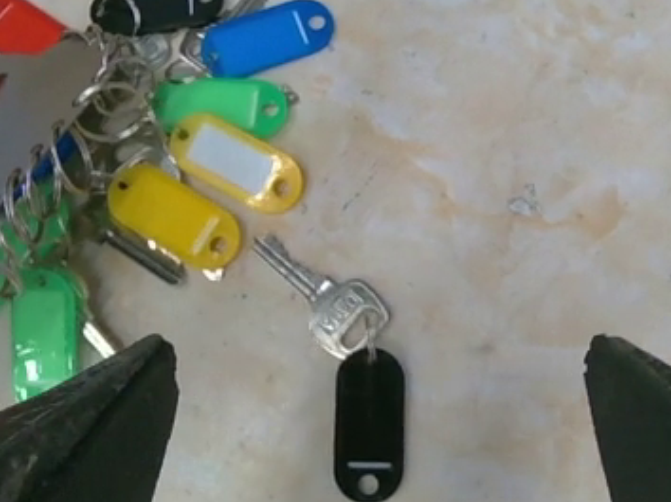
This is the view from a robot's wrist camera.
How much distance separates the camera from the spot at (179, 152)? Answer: 26.1 cm
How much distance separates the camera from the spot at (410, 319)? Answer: 24.5 cm
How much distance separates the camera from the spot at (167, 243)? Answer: 25.3 cm
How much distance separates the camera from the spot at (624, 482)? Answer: 12.3 cm
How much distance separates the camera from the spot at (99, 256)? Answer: 26.1 cm
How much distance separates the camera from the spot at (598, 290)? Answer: 24.0 cm
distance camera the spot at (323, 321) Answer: 24.7 cm
